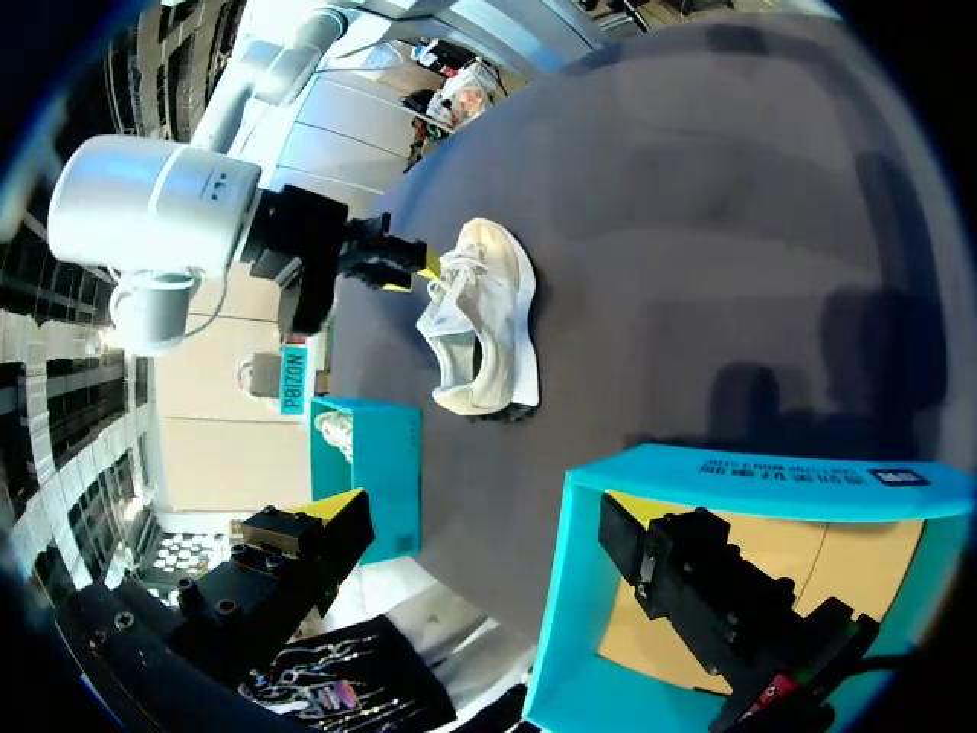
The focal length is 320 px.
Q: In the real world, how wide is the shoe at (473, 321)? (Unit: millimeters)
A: 140 mm
